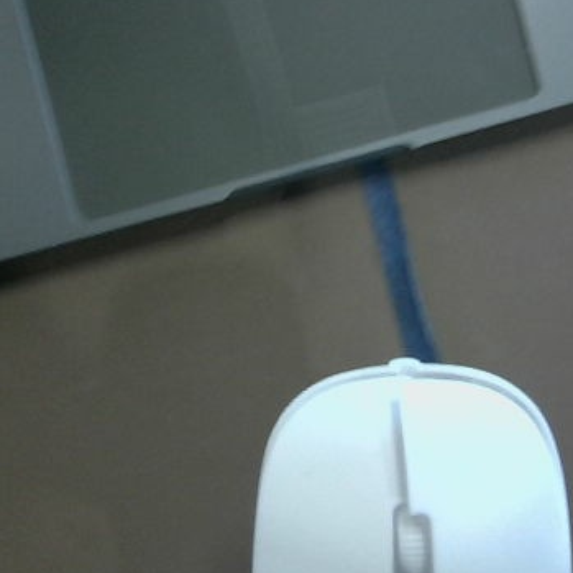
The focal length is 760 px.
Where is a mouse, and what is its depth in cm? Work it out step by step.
Pixel: (411, 498)
Opposite edges: (258, 489), (565, 489)
Size in the image = 565 - 258 = 307 px
Actual size: about 5.0 cm
Depth = focal length * actual size / size in the image = 760 * 5.0 / 307 = 12.4 cm
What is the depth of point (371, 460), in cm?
12.3
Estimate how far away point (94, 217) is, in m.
0.194
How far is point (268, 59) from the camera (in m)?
0.198
